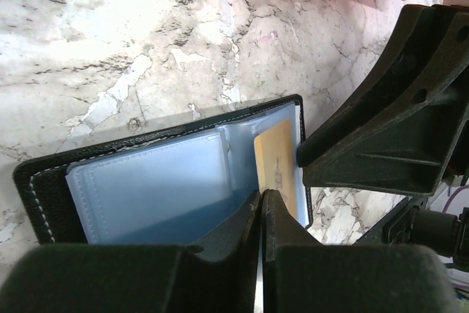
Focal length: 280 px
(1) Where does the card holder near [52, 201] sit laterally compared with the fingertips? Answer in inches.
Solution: left 2.7 in
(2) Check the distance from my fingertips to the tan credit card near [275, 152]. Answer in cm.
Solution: 2.9 cm
